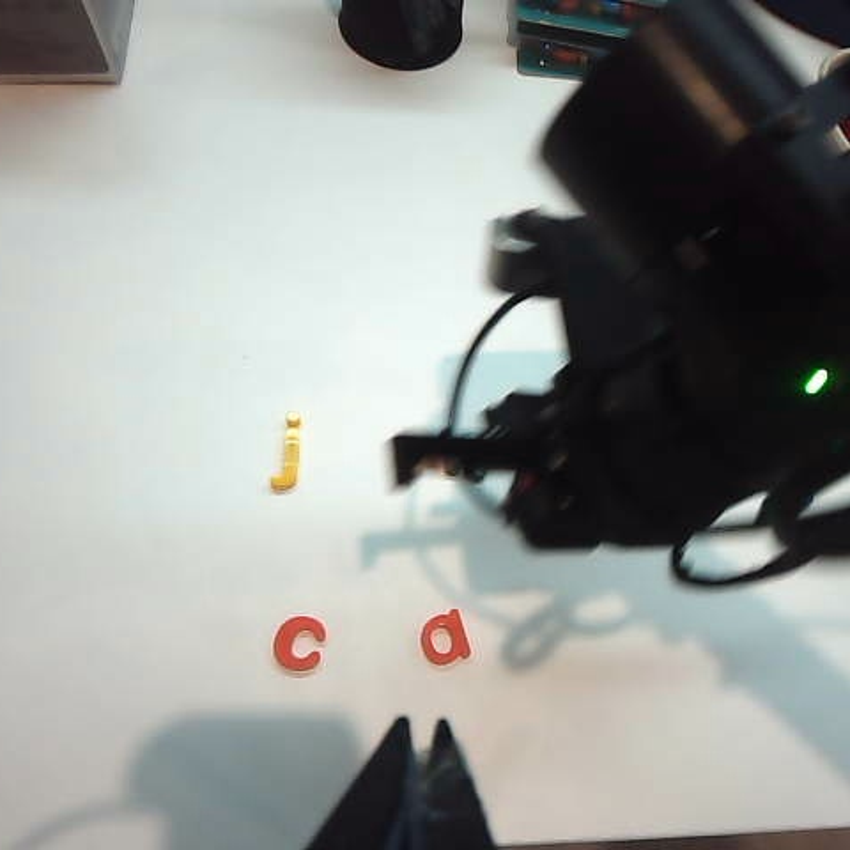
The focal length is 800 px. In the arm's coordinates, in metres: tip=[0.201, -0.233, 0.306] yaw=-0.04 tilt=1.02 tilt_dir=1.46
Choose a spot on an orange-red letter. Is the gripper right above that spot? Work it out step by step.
Orange-red letter: at (450, 620)
Going straight down, the gripper lands at: (384, 843)
Error right in the image ≈ 0.022 m
Error up in the image ≈ 0.093 m
Image right, in the arm's axes = (cos(yaw), sin(yaw)) = (cos(-0.04), sin(-0.04)) = (0.999, -0.040)
Image up, in the arm's axes = (-sin(yaw), cos(yaw)) = (0.040, 0.999)
Move = error right × image right + error up × image up = 0.022 × (0.999, -0.040) + 0.093 × (0.040, 0.999) = (0.026, 0.092) m
Goal = tip + move = (0.201, -0.233) + (0.026, 0.092) = (0.227, -0.141) m
Length of the move = √(0.026² + 0.092²) = 0.096 m
Lined up (within 0.02 m)? 0.096 ≥ 0.02, so no
